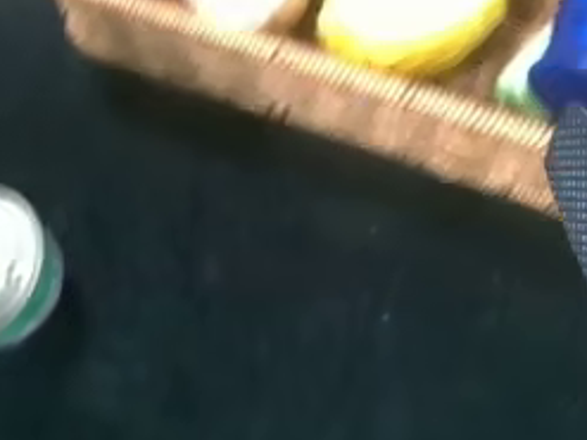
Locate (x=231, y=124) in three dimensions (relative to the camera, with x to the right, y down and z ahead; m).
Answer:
(-0.031, -0.047, 0.379)

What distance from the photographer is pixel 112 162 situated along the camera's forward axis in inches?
14.76

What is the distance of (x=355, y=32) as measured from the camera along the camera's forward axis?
13.25 inches

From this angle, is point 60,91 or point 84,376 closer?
point 84,376

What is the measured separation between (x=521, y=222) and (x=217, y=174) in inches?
5.55

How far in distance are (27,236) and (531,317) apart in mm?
219

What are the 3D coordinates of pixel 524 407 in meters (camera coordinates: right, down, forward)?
(0.094, 0.077, 0.336)

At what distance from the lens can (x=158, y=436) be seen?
1.105ft

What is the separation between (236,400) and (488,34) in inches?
7.71

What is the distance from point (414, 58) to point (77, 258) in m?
0.180

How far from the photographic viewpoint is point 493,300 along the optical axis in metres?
0.350

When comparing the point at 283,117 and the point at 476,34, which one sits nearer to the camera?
the point at 476,34

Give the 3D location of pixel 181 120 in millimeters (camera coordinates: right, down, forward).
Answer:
(-56, -50, 381)

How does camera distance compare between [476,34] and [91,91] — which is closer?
[476,34]

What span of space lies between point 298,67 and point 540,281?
0.142 metres

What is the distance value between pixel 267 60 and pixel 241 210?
79 mm

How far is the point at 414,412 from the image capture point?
1.106 ft

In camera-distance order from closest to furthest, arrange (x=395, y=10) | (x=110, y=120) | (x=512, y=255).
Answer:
(x=395, y=10) → (x=512, y=255) → (x=110, y=120)

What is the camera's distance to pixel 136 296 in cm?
35.6

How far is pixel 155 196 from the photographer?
36.9 cm

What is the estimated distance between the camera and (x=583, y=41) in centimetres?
31.0

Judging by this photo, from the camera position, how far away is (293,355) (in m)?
0.346

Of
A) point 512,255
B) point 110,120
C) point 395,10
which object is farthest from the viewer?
point 110,120
